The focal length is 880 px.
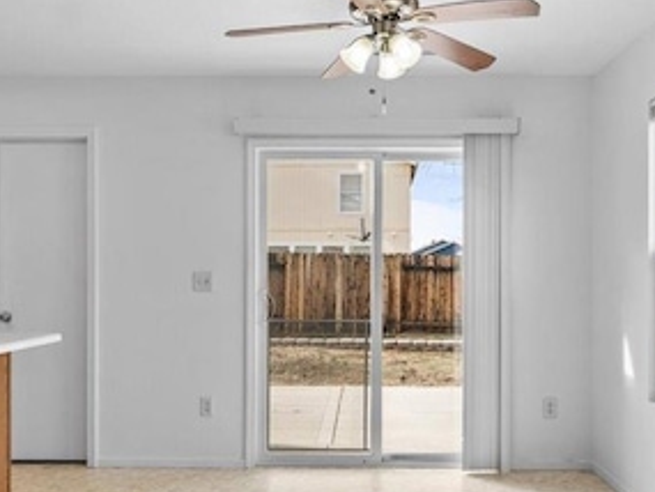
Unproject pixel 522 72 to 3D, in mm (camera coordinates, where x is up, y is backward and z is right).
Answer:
(1021, -5295, 1161)

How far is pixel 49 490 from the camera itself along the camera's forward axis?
4815mm

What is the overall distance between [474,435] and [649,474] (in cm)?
124

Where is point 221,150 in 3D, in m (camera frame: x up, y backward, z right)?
(0.57, -5.47, -0.64)

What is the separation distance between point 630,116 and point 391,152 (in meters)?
1.47

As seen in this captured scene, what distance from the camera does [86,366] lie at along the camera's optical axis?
217 inches

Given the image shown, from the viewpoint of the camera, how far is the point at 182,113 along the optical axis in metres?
5.49

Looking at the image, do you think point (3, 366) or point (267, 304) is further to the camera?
point (267, 304)

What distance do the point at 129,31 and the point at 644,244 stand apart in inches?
109

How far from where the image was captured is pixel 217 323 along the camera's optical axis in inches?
213

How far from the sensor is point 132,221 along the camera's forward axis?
5459 millimetres

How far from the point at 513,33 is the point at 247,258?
2.05 meters

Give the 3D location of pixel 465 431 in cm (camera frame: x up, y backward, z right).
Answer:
(-112, -527, 84)

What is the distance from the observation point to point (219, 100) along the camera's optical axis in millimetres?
5482

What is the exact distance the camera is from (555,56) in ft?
16.1

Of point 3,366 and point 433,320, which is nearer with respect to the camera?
point 3,366

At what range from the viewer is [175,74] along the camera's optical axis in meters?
5.41

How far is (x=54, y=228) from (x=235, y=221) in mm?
1142

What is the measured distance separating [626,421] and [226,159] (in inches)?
109

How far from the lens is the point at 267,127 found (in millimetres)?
5371
